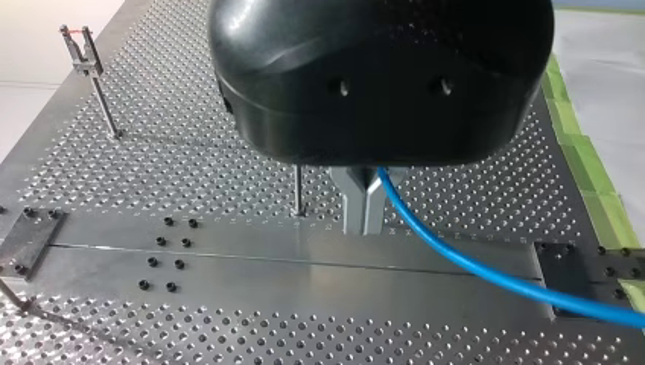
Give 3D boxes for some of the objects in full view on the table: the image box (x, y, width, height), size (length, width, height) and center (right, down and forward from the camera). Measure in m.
- metal post: [292, 164, 12, 52]; [0.019, 0.013, 0.065]; [-0.028, 0.012, 0.570] m

